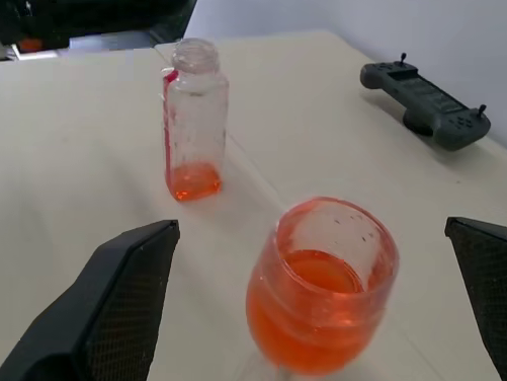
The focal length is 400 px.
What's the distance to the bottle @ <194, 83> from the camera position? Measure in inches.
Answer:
About 12.9 in from the camera.
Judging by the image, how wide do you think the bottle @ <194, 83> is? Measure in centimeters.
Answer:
5.5 cm wide.
